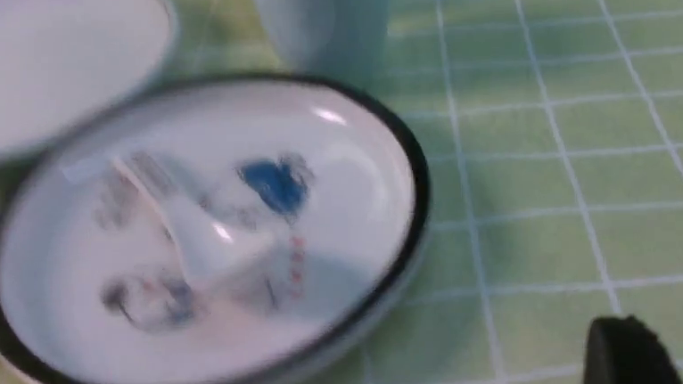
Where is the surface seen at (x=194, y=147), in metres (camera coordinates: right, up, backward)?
(-0.071, 0.022, -0.400)

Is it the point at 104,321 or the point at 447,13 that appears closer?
the point at 104,321

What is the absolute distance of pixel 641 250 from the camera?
315 millimetres

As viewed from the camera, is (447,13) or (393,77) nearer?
(393,77)

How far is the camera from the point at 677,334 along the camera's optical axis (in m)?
0.28

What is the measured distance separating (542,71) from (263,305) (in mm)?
206

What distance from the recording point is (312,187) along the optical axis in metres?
0.37

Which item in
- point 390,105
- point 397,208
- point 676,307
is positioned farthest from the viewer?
point 390,105

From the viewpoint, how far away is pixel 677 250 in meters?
0.31

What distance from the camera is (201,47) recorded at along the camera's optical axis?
1.577 feet

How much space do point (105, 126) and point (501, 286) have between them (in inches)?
7.99

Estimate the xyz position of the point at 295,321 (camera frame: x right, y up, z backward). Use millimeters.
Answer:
(-17, -49, -308)

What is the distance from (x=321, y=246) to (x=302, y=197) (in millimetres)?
35

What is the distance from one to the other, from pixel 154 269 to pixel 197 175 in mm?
61

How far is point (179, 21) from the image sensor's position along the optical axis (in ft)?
1.66

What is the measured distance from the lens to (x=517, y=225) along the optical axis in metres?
0.34

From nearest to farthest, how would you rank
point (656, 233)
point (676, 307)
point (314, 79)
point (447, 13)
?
point (676, 307) < point (656, 233) < point (314, 79) < point (447, 13)

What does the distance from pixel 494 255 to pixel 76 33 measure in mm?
306

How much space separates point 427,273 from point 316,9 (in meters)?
0.14

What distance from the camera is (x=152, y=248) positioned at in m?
0.35

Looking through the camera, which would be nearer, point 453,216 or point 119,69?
point 453,216

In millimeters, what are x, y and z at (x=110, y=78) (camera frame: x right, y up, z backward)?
(-127, 63, -457)

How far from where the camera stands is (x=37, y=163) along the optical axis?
1.249 ft
